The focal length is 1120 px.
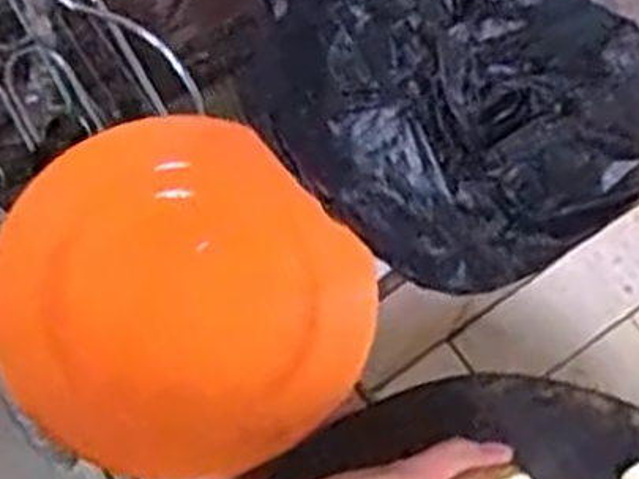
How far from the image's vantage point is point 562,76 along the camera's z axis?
65.1 centimetres

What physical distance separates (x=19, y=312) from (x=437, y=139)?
247mm

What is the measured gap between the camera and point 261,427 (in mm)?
607

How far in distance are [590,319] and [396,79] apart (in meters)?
0.452

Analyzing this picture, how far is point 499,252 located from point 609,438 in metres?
0.116

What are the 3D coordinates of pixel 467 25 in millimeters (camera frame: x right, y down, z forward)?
(83, -120, 635)

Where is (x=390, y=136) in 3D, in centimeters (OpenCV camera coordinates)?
(3.8, -5.6, 60.4)

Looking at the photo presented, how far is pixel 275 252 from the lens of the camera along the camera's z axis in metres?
0.656

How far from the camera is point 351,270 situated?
64.7cm

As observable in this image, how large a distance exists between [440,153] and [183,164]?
156 mm

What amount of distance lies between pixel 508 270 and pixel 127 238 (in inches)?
8.69

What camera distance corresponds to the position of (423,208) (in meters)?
0.607

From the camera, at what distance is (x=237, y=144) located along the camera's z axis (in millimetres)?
665

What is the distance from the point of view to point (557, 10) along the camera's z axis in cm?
66.1

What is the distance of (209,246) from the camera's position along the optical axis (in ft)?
2.165

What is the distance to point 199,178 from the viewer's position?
0.664 m

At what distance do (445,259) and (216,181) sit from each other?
14.2cm

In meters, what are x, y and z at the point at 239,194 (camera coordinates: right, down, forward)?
(-0.048, -0.027, 0.663)
